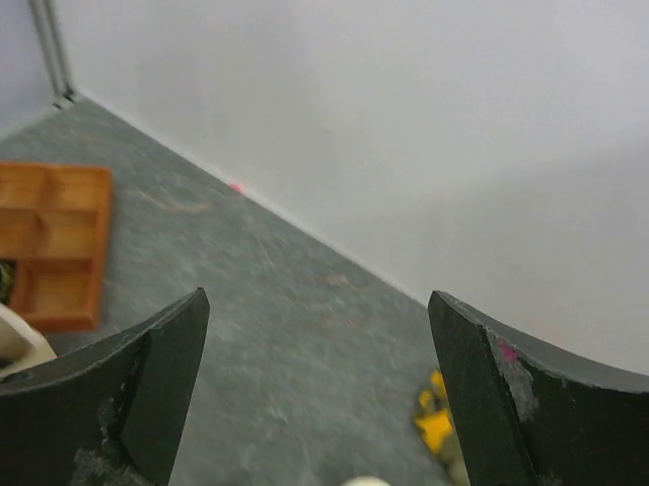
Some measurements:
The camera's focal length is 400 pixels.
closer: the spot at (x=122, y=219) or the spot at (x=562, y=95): spot at (x=562, y=95)
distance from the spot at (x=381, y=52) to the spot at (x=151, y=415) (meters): 0.492
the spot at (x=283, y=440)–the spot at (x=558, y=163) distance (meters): 0.496
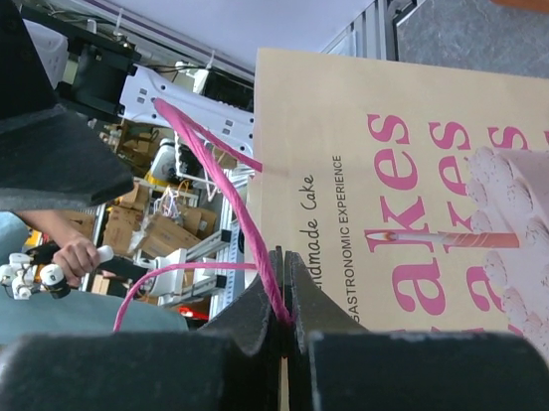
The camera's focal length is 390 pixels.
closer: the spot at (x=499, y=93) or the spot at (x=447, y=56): spot at (x=499, y=93)
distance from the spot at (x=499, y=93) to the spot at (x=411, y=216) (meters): 0.108
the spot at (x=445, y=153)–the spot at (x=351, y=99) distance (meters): 0.055
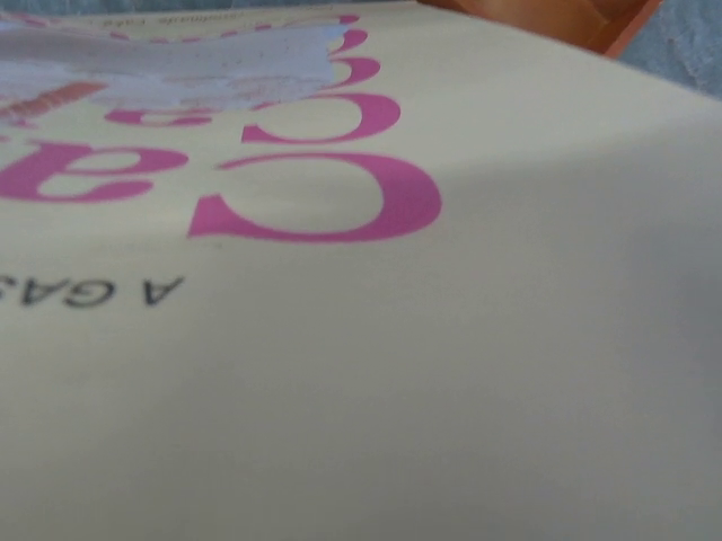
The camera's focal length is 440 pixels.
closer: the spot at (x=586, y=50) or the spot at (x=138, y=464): spot at (x=138, y=464)
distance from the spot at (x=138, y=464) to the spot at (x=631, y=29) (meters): 0.307
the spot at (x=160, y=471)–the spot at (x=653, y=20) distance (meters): 0.383
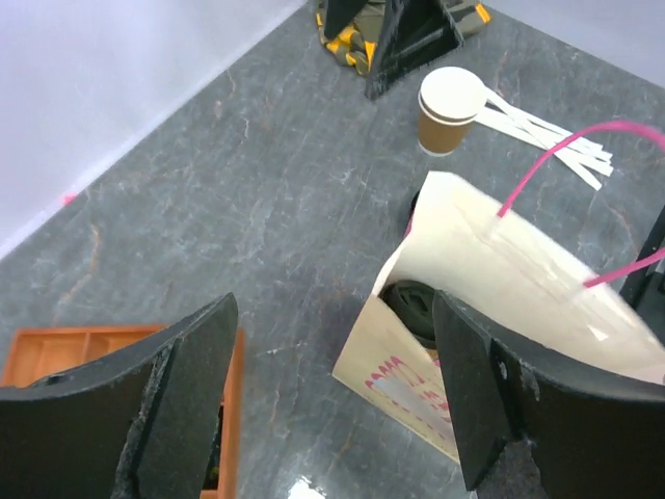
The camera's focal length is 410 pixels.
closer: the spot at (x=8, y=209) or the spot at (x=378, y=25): spot at (x=8, y=209)
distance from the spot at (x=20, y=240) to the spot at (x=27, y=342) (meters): 0.175
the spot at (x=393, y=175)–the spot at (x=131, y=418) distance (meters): 0.576
